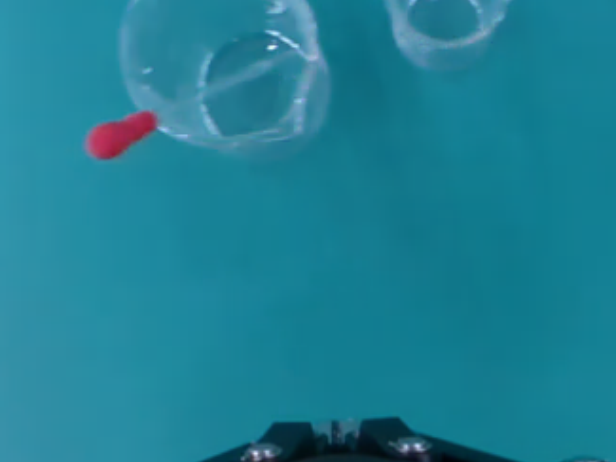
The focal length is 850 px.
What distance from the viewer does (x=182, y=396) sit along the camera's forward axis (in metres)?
0.487

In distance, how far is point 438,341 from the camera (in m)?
0.469

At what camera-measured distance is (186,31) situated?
48.5cm

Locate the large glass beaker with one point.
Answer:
(222, 52)

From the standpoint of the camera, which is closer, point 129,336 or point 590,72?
point 590,72

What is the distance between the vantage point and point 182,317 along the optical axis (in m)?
0.488

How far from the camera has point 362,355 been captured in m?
0.474

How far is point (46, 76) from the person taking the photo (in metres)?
0.500

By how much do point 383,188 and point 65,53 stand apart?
0.199m

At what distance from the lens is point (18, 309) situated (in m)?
0.500

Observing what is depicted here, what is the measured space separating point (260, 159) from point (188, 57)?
0.071 metres

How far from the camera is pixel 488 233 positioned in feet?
1.530

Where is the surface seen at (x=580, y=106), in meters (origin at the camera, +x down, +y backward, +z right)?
(-0.068, -0.461, 0.149)

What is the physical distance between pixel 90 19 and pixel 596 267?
31.7cm

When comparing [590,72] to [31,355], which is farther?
[31,355]

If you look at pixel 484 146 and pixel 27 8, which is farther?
pixel 27 8

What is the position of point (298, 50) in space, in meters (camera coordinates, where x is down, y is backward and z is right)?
(-0.101, -0.478, -0.005)

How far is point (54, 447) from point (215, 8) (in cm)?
26.5
